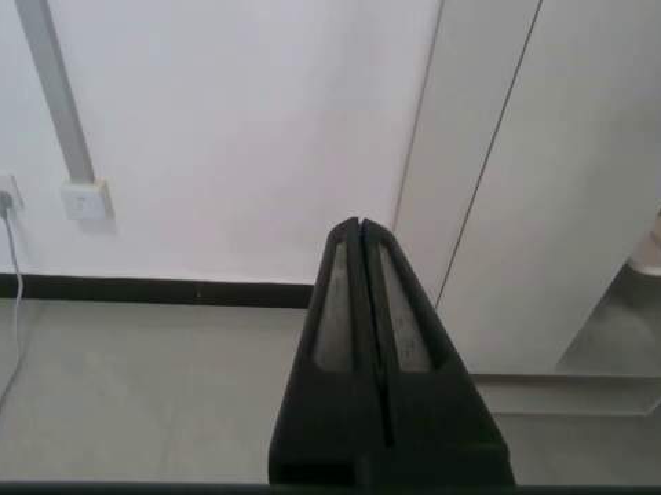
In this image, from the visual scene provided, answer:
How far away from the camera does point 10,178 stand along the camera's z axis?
0.580 meters

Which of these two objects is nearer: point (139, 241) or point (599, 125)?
point (599, 125)

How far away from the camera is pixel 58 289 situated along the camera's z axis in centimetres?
69.0

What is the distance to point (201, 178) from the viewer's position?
597 mm

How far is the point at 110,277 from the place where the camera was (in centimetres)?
68.7

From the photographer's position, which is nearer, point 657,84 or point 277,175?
point 657,84

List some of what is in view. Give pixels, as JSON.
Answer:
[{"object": "plugged-in cable", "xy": [3, 202]}]

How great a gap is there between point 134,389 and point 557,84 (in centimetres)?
62.1

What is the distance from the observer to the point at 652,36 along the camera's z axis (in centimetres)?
32.4

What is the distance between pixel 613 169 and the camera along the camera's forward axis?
0.394 metres

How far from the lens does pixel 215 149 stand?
0.575m

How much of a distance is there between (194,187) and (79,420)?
348mm

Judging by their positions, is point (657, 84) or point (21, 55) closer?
point (657, 84)

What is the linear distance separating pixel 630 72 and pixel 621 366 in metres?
0.449

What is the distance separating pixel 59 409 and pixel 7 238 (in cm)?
25.6

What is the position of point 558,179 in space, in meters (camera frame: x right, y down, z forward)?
(0.198, -0.060, 0.394)

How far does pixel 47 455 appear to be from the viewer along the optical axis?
1.826 ft

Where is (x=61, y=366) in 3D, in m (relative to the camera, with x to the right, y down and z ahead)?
(-0.389, 0.171, 0.637)
